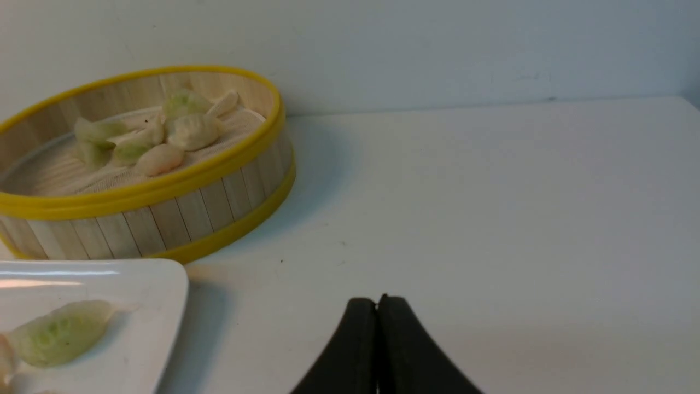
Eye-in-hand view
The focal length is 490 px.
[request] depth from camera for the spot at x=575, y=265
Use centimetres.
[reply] 34.5
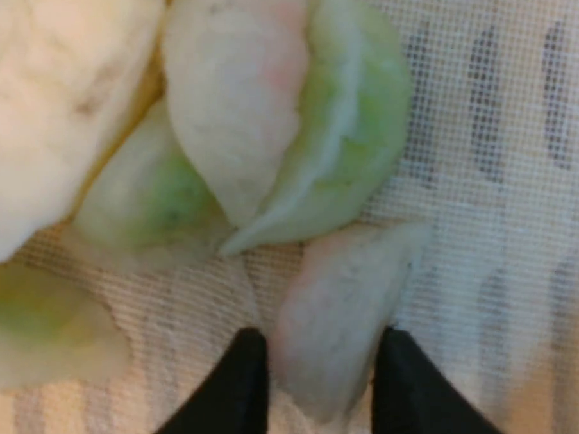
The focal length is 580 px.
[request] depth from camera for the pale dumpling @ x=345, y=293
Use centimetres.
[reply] 10.2
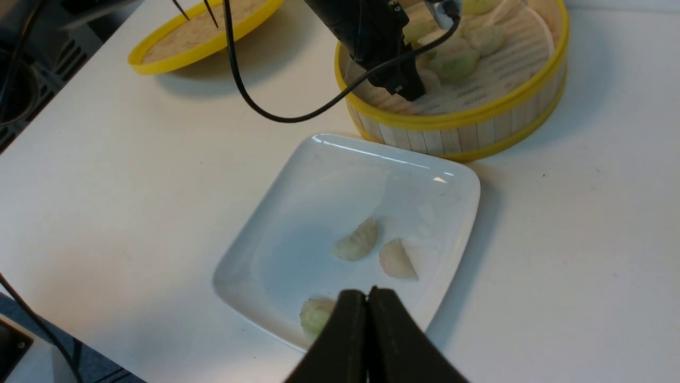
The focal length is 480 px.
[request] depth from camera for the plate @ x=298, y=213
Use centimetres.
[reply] 55.1
